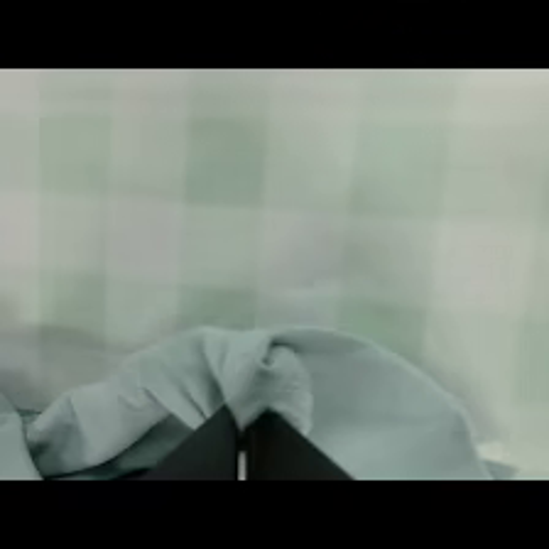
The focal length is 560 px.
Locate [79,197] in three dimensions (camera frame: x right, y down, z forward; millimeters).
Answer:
(-82, -56, 290)

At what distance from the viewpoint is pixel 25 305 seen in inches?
12.13

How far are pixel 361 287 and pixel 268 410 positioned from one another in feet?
0.334

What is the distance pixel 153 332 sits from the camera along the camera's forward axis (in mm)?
292

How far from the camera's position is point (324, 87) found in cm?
25.3

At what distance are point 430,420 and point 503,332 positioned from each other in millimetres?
51

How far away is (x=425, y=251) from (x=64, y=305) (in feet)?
0.610

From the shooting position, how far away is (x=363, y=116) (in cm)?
25.1

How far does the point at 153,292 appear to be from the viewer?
289 millimetres

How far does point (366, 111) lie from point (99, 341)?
176mm

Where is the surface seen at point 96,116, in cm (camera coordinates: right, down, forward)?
(-7.1, -9.5, 28.2)

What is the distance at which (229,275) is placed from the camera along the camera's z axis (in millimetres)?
277

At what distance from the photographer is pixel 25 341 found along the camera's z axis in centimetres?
31.2

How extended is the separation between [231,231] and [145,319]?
6.5 centimetres

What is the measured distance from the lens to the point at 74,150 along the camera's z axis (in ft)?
0.942

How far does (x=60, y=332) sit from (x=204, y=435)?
0.172 meters

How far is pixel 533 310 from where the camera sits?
245mm

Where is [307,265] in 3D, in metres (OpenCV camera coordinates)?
(0.033, -0.019, 0.267)
